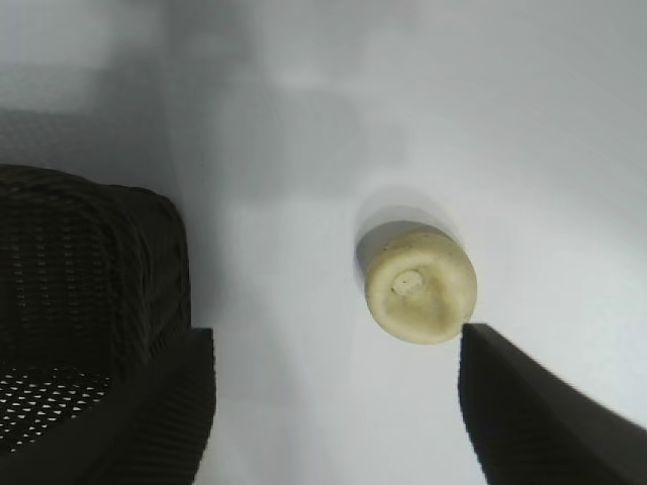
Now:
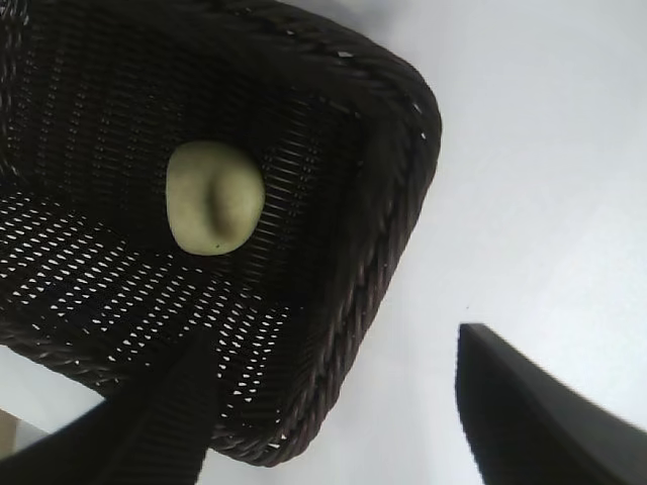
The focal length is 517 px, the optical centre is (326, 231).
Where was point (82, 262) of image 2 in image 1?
out of view
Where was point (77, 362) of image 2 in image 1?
out of view
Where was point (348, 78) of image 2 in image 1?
[44, 201]
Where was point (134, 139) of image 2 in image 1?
out of view
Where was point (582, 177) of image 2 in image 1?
[348, 197]
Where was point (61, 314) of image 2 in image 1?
out of view
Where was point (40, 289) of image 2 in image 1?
out of view
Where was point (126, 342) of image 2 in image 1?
out of view
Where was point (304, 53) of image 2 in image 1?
[5, 193]
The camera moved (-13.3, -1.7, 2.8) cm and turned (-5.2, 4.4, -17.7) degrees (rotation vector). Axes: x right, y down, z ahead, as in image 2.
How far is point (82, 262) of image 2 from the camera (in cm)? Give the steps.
In image 1: out of view, so can't triangulate
Depth: about 30.1 cm
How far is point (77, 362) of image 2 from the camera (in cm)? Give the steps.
In image 1: out of view, so can't triangulate
Depth: about 25.6 cm
